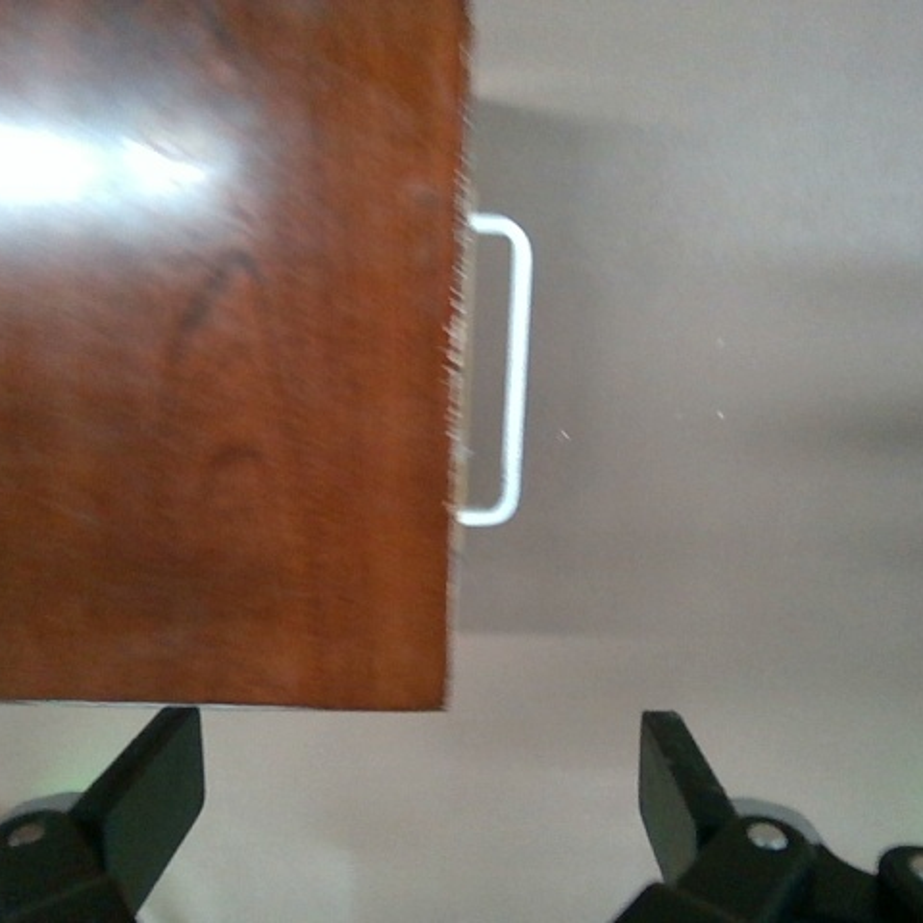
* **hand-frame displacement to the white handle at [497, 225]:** 1.2 inches to the right / 8.0 inches up / 15.3 inches forward
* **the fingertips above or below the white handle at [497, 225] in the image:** below
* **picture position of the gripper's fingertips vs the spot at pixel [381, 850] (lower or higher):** higher
